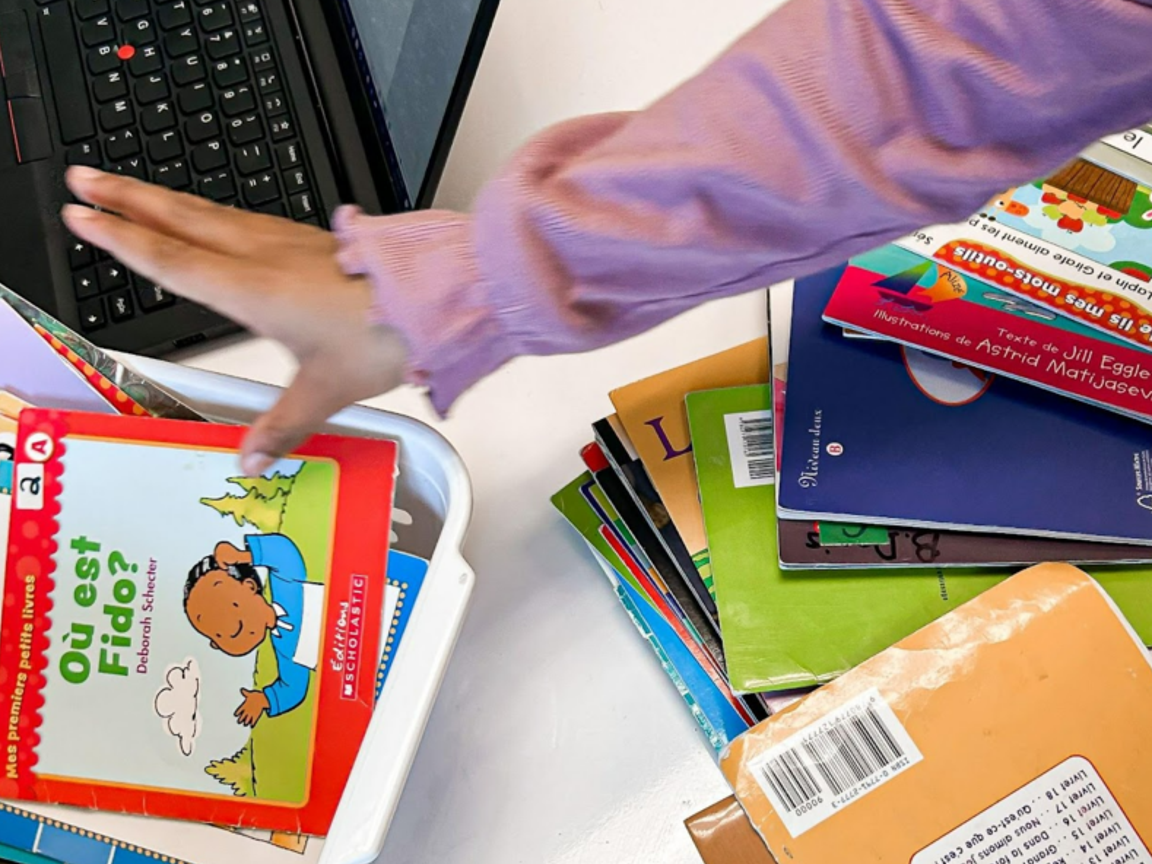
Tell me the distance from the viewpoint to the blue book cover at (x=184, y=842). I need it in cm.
The blue book cover at (x=184, y=842) lies at roughly 77.9 cm from the camera.
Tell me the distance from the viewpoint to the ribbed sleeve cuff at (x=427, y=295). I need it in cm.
The ribbed sleeve cuff at (x=427, y=295) lies at roughly 67.4 cm from the camera.
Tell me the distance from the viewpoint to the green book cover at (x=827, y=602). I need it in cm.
The green book cover at (x=827, y=602) lies at roughly 82.5 cm from the camera.
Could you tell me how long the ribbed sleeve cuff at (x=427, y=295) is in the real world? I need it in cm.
The real-world length of the ribbed sleeve cuff at (x=427, y=295) comes to approximately 7.5 cm.
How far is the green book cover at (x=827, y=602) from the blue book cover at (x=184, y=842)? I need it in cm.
Measured in 3D, the distance from the green book cover at (x=827, y=602) to the blue book cover at (x=184, y=842) is 28.1 cm.
